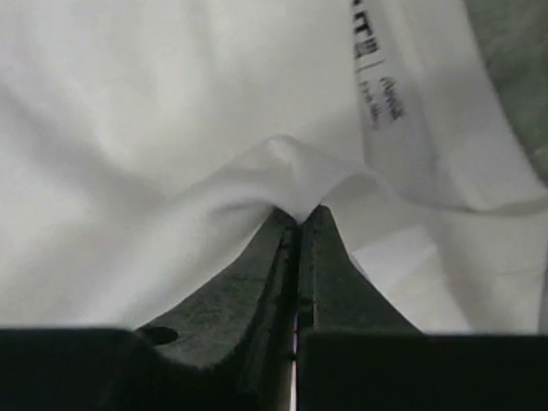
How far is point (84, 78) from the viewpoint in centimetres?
24.0

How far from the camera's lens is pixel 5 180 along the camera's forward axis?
0.819 feet

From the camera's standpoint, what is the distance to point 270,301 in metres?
0.09

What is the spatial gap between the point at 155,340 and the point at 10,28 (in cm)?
19.8

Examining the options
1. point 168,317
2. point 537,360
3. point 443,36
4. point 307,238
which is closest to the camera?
point 537,360

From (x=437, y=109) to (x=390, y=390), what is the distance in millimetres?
219

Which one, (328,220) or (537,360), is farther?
(328,220)

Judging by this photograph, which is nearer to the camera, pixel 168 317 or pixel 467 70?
pixel 168 317

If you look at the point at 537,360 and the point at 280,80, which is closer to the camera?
the point at 537,360

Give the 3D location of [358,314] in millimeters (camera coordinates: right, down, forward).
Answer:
(11, 14, 85)

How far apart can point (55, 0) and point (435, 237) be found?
0.554ft

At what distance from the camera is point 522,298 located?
0.840 feet

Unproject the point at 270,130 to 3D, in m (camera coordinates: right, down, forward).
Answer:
(-0.001, -0.029, 0.242)

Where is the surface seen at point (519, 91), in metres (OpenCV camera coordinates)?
(0.095, -0.044, 0.237)

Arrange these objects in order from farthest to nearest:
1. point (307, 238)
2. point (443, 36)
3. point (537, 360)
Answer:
point (443, 36), point (307, 238), point (537, 360)

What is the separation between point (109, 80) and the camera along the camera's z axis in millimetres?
240

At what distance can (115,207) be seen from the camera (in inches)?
9.87

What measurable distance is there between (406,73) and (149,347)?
21.3 cm

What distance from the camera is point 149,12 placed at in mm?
233

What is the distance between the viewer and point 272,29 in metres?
0.23

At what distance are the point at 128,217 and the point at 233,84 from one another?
65 mm

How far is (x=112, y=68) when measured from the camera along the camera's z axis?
0.24 metres

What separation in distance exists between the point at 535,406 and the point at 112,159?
22.9 centimetres
